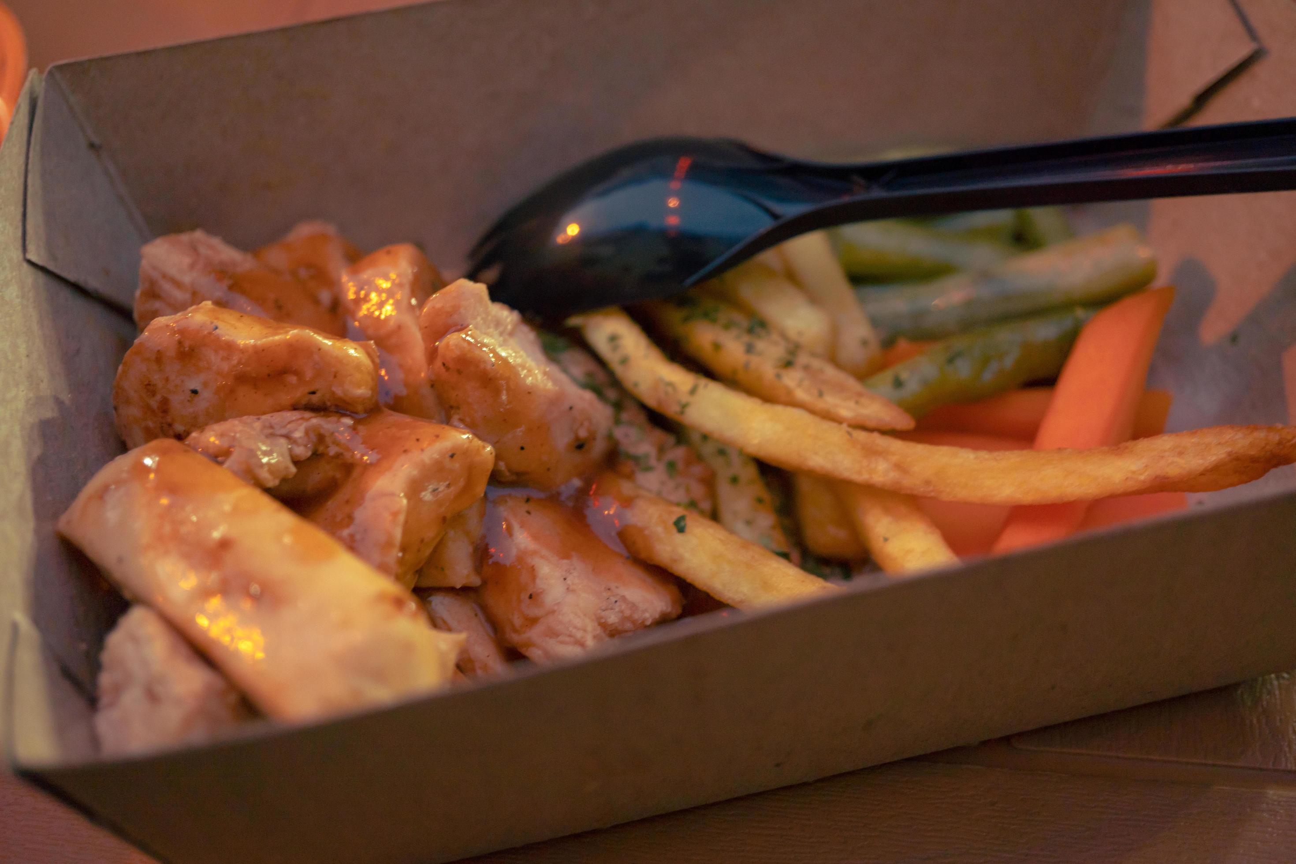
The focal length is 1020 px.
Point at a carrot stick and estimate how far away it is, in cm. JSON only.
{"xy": [1091, 404], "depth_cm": 16.4}
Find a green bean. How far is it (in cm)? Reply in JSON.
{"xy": [1014, 288], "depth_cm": 18.7}
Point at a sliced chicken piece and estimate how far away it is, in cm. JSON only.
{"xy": [257, 584], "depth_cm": 11.5}
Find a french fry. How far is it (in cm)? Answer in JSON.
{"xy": [771, 363], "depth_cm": 16.2}
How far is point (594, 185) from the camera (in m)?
0.185
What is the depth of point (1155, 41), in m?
0.196
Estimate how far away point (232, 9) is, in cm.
25.5
